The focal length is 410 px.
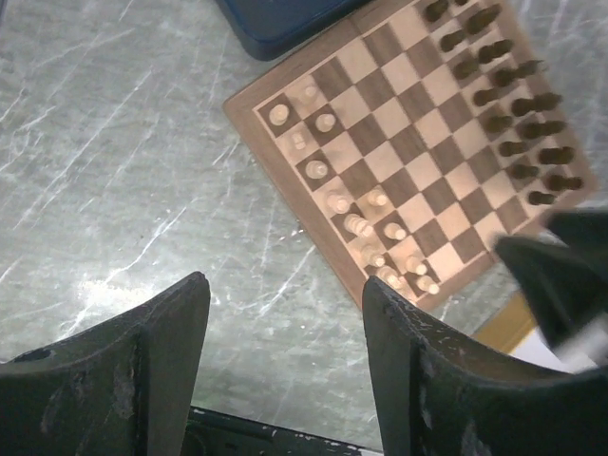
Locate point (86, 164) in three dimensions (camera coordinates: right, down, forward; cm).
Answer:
(-20.6, -6.0, 38.7)

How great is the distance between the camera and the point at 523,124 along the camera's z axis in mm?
416

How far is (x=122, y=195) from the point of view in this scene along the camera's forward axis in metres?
0.395

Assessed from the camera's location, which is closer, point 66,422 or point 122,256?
point 66,422

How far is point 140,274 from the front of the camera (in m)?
0.408

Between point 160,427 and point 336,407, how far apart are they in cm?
39.8

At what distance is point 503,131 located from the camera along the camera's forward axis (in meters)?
0.414

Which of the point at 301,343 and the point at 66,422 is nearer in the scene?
the point at 66,422

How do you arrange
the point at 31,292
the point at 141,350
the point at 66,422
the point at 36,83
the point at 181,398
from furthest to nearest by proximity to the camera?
1. the point at 31,292
2. the point at 36,83
3. the point at 181,398
4. the point at 141,350
5. the point at 66,422

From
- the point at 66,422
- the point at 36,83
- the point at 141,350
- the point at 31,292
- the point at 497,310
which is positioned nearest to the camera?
the point at 66,422

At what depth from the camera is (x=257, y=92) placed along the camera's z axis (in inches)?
14.80

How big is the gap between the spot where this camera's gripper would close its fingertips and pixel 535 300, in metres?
0.174

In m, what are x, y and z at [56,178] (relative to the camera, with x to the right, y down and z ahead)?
(-0.235, -0.047, 0.385)

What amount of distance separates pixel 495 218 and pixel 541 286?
20.1 centimetres

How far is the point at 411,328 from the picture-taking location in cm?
9.3

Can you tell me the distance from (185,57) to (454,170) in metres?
0.284

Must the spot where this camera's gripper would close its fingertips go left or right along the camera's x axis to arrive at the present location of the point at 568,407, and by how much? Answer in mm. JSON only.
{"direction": "right", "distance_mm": 33}

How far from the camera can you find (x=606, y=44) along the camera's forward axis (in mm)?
444

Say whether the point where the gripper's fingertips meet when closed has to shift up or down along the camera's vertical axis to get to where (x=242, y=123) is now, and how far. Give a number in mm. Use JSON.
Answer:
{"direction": "up", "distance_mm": 115}

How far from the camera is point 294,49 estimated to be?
0.384 m

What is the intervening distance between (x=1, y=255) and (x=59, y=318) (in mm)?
81

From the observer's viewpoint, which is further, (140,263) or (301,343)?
(301,343)

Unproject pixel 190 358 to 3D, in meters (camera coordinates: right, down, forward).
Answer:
(-0.034, 0.039, 0.123)

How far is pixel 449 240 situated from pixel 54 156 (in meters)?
0.395

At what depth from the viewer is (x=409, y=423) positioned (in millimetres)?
83

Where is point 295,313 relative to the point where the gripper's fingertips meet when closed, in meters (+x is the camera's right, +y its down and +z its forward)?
(-0.002, 0.072, 0.287)

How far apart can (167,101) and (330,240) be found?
0.674 feet
